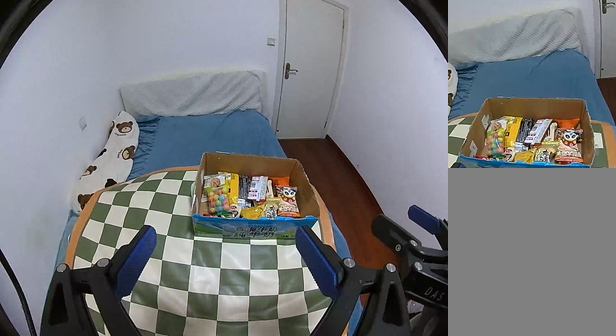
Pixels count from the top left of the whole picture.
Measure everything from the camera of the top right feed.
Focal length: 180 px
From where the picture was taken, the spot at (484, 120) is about 0.6m away.
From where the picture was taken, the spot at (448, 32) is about 1.9m away.
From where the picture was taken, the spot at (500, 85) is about 1.6m away.
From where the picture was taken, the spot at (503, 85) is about 1.6m away.
